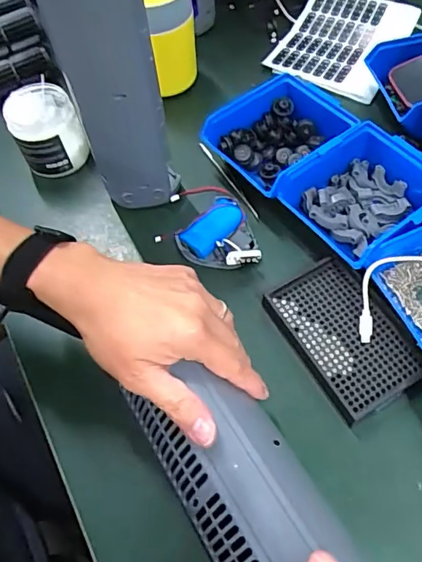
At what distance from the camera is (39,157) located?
1.822 feet

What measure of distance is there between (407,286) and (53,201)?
1.356ft

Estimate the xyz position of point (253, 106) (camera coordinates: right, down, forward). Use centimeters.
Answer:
(4.9, -20.1, 55.1)

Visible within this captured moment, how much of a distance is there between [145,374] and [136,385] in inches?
0.41

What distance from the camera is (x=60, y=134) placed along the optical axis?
541 millimetres

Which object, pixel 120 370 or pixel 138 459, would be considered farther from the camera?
pixel 138 459

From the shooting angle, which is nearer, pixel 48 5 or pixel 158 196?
pixel 48 5

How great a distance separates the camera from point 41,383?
0.473m

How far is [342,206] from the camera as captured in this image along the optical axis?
51.2 centimetres

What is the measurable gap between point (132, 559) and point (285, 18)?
70.8 centimetres

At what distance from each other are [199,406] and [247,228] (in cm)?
24.4

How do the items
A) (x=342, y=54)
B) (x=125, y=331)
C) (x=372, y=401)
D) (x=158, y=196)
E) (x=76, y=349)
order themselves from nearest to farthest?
(x=125, y=331)
(x=372, y=401)
(x=76, y=349)
(x=158, y=196)
(x=342, y=54)

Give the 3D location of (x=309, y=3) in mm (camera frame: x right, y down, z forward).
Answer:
(147, -413, 699)

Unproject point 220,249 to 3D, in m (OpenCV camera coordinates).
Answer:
(0.009, -0.032, 0.496)

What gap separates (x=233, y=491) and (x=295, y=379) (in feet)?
0.454

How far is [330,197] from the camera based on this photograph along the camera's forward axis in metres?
0.503

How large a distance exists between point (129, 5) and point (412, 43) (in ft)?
1.245

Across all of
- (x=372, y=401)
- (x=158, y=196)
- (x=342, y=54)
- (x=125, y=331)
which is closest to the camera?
(x=125, y=331)

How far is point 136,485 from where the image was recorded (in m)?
0.414

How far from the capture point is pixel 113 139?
0.490 meters

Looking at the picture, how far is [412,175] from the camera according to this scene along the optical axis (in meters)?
0.500

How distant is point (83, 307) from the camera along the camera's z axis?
0.349m
